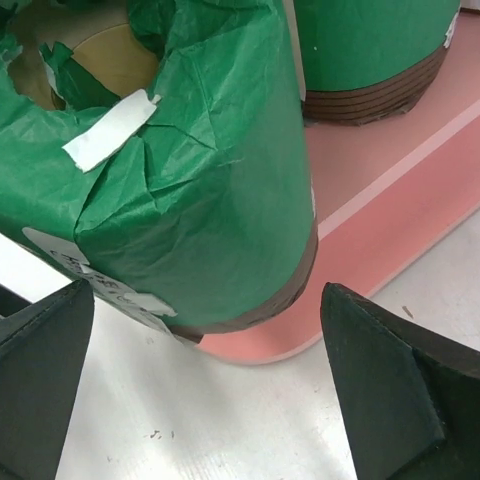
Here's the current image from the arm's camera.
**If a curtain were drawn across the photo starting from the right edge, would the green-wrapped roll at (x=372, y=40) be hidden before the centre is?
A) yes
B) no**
A

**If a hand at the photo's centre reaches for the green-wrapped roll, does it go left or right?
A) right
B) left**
A

